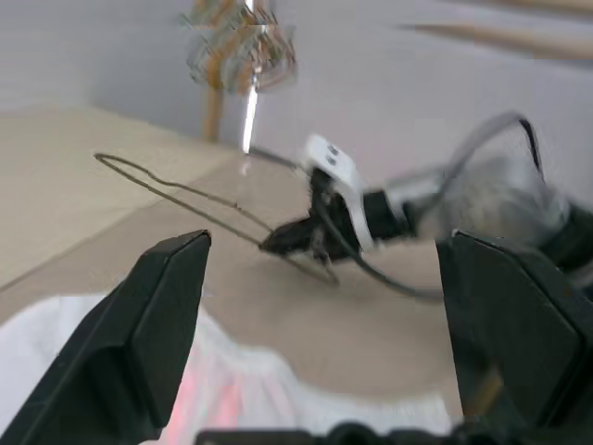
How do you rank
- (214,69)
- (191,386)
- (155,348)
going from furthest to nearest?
(214,69)
(191,386)
(155,348)

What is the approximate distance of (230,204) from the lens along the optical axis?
51.7 cm

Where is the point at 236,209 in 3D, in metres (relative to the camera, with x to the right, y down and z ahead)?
(-0.085, -0.019, 0.506)

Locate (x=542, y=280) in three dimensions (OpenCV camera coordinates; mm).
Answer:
(48, 11, 71)

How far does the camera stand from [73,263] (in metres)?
0.353

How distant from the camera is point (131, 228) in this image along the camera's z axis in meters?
0.425

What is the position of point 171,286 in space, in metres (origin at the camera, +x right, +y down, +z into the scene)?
(-0.026, 0.013, 0.075)

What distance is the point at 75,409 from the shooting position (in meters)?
0.056

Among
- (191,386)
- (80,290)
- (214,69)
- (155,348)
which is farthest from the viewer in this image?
(214,69)

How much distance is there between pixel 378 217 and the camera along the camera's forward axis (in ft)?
1.052

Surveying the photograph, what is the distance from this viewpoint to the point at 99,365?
5.9 centimetres

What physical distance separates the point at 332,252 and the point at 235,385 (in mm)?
150

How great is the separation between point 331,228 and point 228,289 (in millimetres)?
118

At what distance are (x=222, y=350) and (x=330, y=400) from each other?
84 mm

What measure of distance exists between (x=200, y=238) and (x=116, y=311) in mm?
35

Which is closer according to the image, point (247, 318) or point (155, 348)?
point (155, 348)

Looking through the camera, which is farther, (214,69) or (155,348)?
(214,69)

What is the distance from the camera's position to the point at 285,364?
26.7 cm

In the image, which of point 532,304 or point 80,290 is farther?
point 80,290

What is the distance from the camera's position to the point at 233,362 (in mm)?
260

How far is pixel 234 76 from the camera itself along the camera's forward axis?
2.149 ft

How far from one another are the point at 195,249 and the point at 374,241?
254mm

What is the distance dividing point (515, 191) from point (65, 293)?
1.251ft
